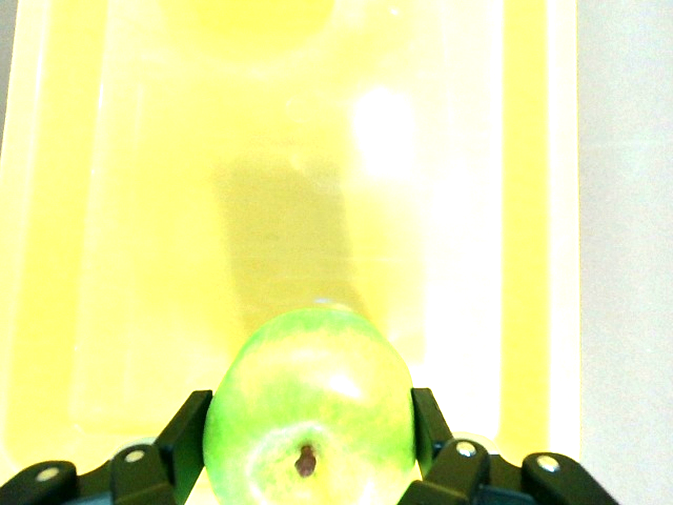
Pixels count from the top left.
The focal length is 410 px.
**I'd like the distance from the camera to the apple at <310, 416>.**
12.6 cm

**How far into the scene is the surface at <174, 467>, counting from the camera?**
11.7 cm

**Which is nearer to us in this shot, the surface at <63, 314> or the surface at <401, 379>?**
the surface at <401, 379>

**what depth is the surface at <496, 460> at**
11.0 cm

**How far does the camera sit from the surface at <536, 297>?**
19.6 cm

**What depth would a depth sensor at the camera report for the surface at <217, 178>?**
20.7 cm

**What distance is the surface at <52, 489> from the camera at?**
9.5 cm

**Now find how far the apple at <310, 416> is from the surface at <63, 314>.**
13.9 cm

